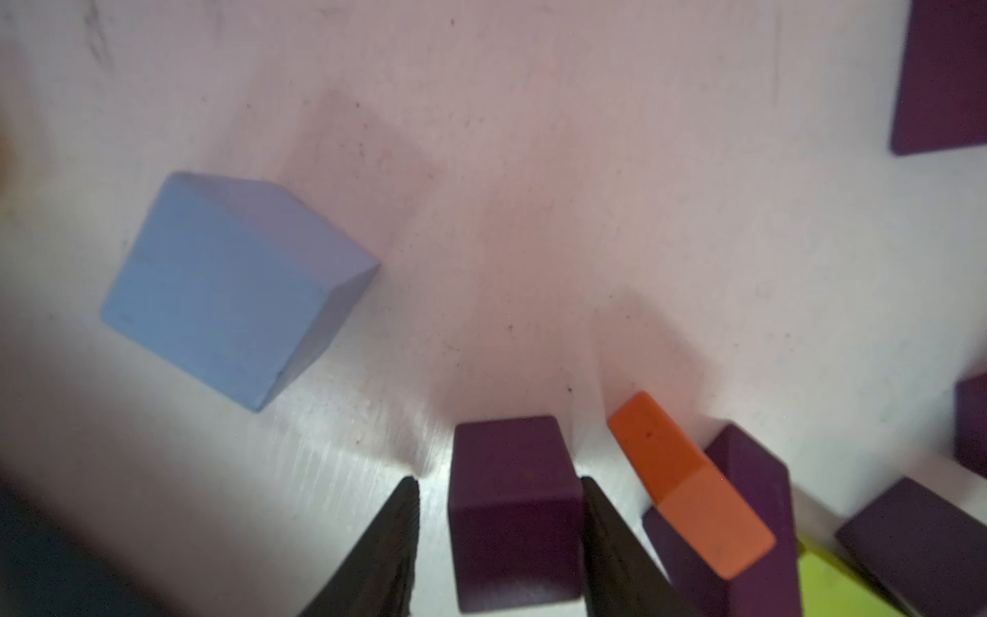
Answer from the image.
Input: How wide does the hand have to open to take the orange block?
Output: 15 millimeters.
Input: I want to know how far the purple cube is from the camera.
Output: 75 millimeters.
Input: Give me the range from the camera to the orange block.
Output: 74 millimeters.
